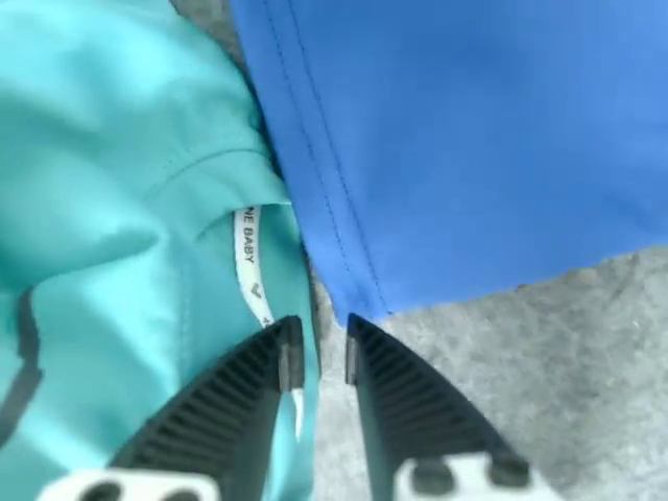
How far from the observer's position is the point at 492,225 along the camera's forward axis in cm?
17.3

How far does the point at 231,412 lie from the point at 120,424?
0.90 inches

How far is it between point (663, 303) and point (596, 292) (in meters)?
0.03

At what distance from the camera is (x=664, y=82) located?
0.16 metres

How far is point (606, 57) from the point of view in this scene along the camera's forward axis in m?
0.16

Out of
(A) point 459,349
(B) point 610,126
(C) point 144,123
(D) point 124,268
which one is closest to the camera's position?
(D) point 124,268

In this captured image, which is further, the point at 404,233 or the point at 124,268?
the point at 404,233

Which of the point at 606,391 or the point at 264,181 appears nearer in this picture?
the point at 264,181

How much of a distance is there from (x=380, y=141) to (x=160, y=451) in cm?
11.7

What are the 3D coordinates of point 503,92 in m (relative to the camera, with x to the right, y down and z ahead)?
(0.057, -0.053, 0.159)

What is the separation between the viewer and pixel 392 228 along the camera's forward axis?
0.17 meters

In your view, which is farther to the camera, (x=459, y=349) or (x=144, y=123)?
(x=459, y=349)

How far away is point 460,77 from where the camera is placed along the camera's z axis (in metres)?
0.16

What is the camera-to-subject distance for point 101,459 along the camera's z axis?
0.09 meters

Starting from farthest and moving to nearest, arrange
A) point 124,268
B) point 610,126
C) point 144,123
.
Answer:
point 610,126, point 144,123, point 124,268

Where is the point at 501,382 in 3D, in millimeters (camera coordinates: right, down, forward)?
(75, 58, 211)

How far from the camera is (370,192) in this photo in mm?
165

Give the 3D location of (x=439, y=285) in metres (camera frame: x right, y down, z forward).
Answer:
(0.040, 0.012, 0.174)

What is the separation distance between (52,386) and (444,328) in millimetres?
148

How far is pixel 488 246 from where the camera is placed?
175mm

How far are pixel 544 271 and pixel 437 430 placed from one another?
11.6 centimetres

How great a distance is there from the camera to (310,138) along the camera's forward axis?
0.519 feet

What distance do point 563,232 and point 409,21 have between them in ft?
0.31
